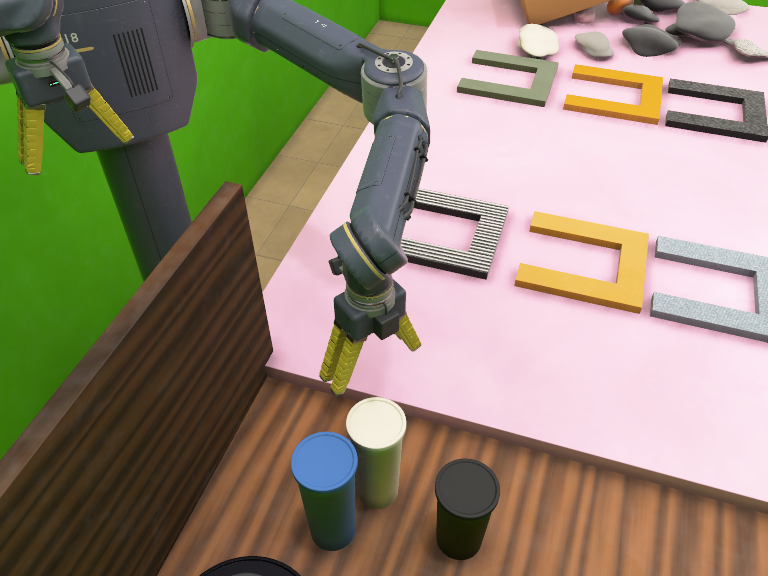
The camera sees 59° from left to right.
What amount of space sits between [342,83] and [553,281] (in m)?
0.623

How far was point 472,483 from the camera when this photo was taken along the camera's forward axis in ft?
3.279

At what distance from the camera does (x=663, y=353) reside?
1.336m

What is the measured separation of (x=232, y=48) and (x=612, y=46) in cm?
134.3

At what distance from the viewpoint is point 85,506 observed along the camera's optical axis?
843 millimetres

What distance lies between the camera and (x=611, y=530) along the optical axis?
1124 mm

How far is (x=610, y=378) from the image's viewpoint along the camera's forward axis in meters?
1.295

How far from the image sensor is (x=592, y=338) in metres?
1.363

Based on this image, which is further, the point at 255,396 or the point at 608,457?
the point at 255,396

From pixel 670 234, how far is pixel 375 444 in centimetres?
95.5

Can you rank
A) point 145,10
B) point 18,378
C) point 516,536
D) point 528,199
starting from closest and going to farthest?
point 516,536
point 145,10
point 528,199
point 18,378

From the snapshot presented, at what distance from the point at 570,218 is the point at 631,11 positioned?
3.702 feet

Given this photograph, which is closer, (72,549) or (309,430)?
(72,549)

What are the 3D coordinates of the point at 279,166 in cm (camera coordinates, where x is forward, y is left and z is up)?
(307.7, 46.9, 54.5)

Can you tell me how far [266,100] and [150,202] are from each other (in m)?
1.556

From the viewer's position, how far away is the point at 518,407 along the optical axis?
1250 mm

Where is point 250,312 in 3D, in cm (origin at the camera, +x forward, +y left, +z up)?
(119.5, 23.3, -4.3)

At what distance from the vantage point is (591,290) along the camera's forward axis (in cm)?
142.8

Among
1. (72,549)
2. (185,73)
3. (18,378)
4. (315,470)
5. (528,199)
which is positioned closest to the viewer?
(72,549)

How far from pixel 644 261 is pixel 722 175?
0.445 meters

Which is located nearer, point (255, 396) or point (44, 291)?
point (255, 396)

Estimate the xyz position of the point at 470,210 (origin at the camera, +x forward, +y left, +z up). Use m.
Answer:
(1.611, -0.203, 0.182)

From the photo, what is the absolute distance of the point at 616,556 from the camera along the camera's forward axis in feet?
3.588
